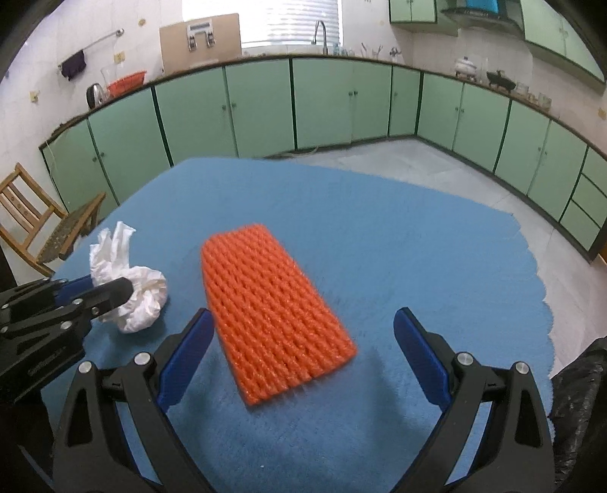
| depth to the spot at pixel [261, 420] | 10.4cm |
| depth at the spot at pixel [190, 297] | 16.8cm |
| the spot at pixel [261, 420] ↔ the spot at pixel [168, 241] distance | 19.8cm |
| more distant of the spot at pixel [257, 169] / the spot at pixel [326, 239] | The spot at pixel [257, 169] |
| true distance the spot at pixel [326, 239] to the spot at pixel [283, 65] | 147.9cm |
| depth of the spot at pixel [283, 65] | 113.1cm |
